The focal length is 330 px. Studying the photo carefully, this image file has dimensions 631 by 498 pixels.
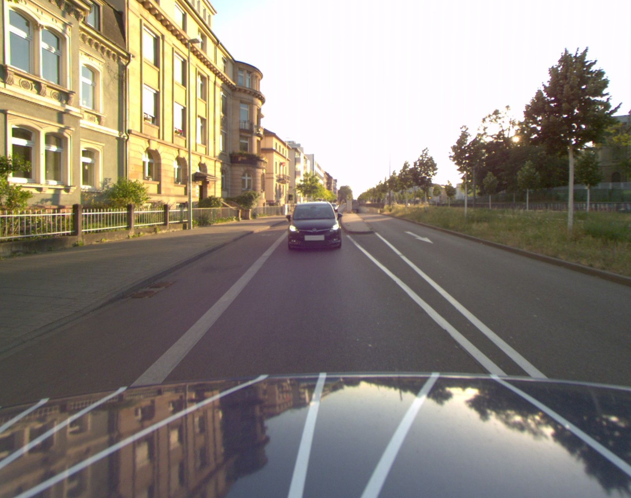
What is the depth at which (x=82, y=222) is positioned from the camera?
1111 centimetres

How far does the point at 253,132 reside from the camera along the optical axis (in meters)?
34.9

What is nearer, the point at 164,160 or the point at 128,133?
the point at 128,133

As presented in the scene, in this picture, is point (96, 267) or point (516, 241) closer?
point (96, 267)

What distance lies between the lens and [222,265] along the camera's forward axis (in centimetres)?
962

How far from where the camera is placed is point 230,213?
26277 mm

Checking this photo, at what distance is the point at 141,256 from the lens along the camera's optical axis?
33.3 feet

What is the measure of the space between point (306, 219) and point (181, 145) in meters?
16.0

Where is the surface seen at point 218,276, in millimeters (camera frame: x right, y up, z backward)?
(-2312, -614, -8199)

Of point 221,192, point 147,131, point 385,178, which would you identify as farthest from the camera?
point 385,178

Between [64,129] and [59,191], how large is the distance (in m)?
2.41

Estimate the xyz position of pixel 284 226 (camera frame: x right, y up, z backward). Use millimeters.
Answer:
(-2266, 1774, -24474)

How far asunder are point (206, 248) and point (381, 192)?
5983 cm

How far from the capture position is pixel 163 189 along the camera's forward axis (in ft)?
72.1

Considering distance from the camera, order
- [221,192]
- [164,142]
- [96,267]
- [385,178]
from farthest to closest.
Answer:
[385,178] → [221,192] → [164,142] → [96,267]

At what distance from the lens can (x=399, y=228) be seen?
19.9m

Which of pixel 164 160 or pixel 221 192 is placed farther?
pixel 221 192

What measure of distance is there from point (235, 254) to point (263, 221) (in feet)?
55.3

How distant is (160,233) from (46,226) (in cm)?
469

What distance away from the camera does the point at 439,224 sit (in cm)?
2004

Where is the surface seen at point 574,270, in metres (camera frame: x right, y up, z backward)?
(5.46, -0.42, -6.98)

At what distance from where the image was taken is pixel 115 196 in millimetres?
16554

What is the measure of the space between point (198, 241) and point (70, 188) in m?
5.37
